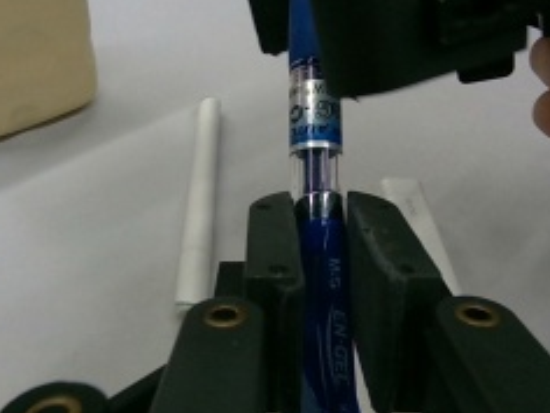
**Estimate the true distance between point (x=325, y=26) and the pen @ (x=320, y=271).
[1] 1.8 in
[2] 2.7 in**
[1] 1.8 in

**So how far away from us is the pen @ (x=320, y=271) in this picture?
[1] 0.4 in
[2] 0.8 in
[3] 1.7 in
[4] 3.6 in**
[4] 3.6 in

**Which one is closer up, point (x=383, y=348) or point (x=110, y=278)?
[1] point (x=383, y=348)
[2] point (x=110, y=278)**
[1] point (x=383, y=348)

**How much farther from the camera is point (x=350, y=162) than point (x=388, y=47)?
[1] 2.1 in
[2] 7.5 in
[3] 1.1 in
[4] 4.0 in**
[2] 7.5 in

**For the log: distance between point (x=110, y=278) and point (x=388, y=47)?
[1] 11.9 in
[2] 6.3 in**
[2] 6.3 in

